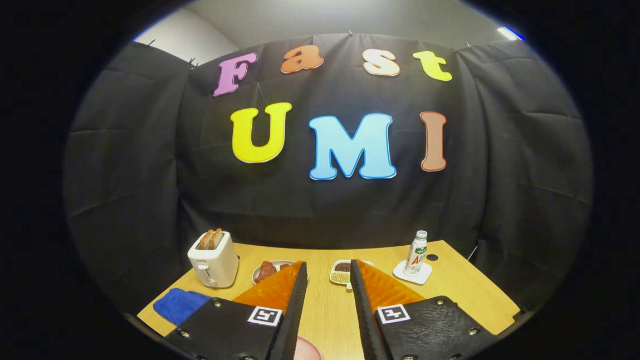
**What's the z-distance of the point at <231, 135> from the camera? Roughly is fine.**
78 cm.

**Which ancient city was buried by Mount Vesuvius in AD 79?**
Pompeii

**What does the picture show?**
A fisheye view from a gripper facing a wooden table with a toaster, a bottle, a blue cloth and some food, in front of a black curtain with colourful letters on it.

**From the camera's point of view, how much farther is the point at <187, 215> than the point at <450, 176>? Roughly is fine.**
16 cm.

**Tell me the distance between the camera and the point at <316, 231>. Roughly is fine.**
75 cm.

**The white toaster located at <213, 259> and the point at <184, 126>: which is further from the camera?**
The point at <184, 126>.

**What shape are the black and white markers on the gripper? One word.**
Square

